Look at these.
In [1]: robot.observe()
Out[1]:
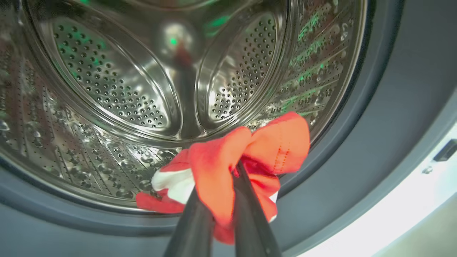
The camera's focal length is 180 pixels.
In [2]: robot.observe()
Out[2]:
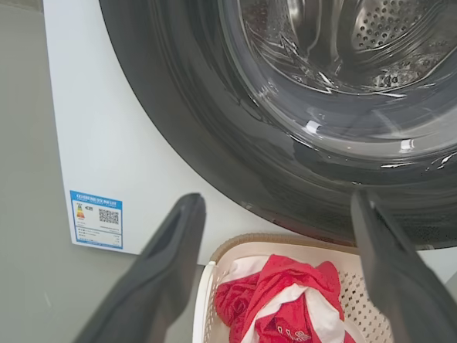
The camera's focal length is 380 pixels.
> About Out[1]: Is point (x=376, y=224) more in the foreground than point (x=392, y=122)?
no
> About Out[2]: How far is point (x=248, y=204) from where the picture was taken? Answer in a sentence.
I'd estimate 42.3 centimetres.
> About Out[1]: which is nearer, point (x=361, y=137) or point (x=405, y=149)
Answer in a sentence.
Point (x=405, y=149) is nearer the lens.
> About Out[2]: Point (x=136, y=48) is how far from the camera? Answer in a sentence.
I'd say 35.1 centimetres.
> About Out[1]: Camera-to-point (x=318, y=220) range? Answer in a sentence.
The depth is 14.8 centimetres.
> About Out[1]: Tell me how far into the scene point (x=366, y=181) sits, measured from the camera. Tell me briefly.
Roughly 12.5 centimetres.
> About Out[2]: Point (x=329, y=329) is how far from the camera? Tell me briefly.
Estimated at 42.9 centimetres.
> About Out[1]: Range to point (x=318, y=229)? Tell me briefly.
Somewhere near 14.7 centimetres.
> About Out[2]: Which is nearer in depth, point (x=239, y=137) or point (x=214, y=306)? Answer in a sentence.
Point (x=239, y=137) sits closer.
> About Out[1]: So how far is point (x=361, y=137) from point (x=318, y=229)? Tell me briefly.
About 8.4 centimetres.
